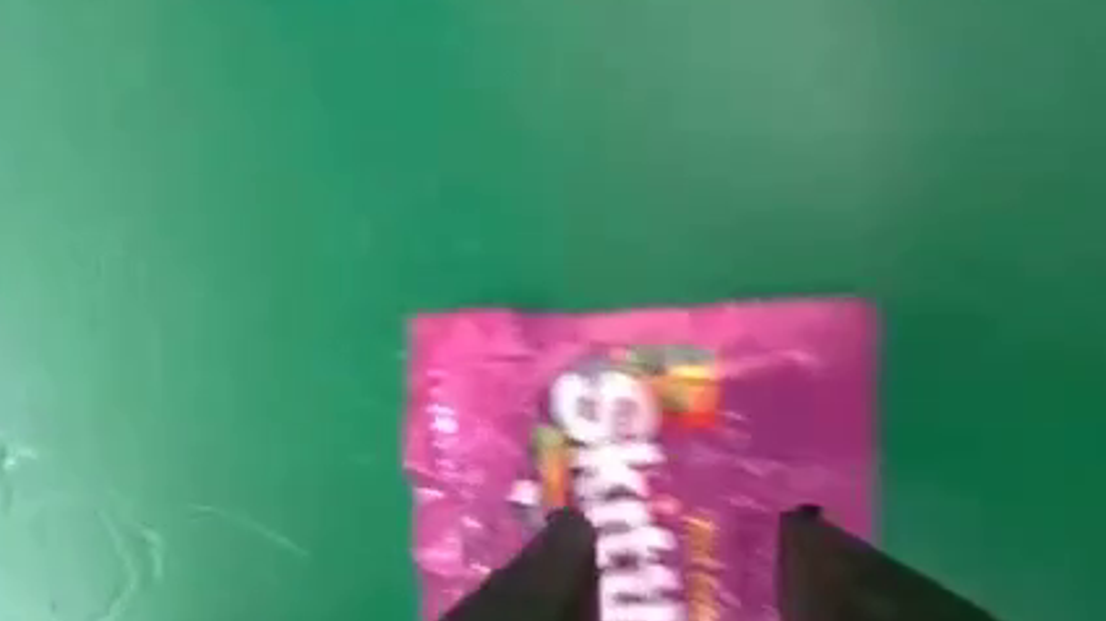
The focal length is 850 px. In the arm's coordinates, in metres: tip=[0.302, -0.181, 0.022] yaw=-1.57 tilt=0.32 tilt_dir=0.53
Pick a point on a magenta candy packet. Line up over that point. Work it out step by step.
Magenta candy packet: pixel (645, 510)
Going straight down, the gripper lands at: (698, 524)
Gap right in the image ≈ -0.007 m
Gap up in the image ≈ 0.002 m
Image right, in the arm's axes = (cos(yaw), sin(yaw)) = (cos(-1.57), sin(-1.57)) = (0.001, -1.000)
Image up, in the arm's axes = (-sin(yaw), cos(yaw)) = (1.000, 0.001)
Move = gap right × image right + gap up × image up = -0.007 × (0.001, -1.000) + 0.002 × (1.000, 0.001) = (0.002, 0.007) m
Goal = tip + move = (0.302, -0.181) + (0.002, 0.007) = (0.304, -0.174) m
Length of the move = √(0.002² + 0.007²) = 0.007 m
Lined up already (within 0.02 m)? 0.007 < 0.02, so yes
